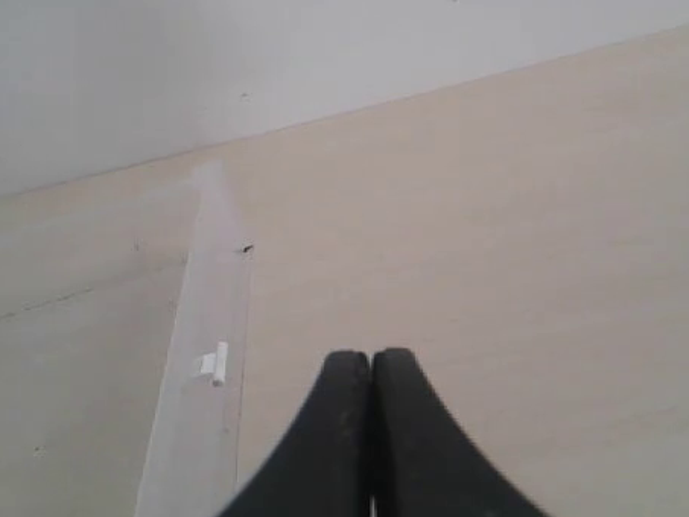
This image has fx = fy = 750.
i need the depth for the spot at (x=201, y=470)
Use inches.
13.8
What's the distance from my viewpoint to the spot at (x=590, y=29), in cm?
65.2
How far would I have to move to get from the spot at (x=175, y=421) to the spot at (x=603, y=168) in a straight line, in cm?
32.9
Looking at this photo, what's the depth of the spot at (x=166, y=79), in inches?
26.6
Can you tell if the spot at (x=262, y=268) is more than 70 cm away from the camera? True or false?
False.
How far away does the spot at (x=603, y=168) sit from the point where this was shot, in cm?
50.4
